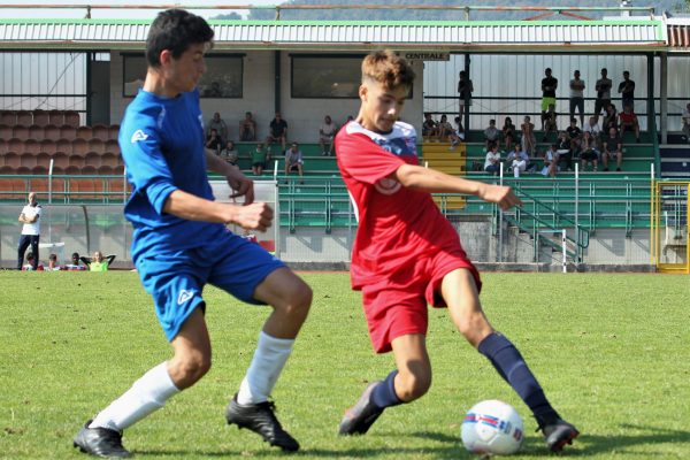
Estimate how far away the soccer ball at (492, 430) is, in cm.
635.5
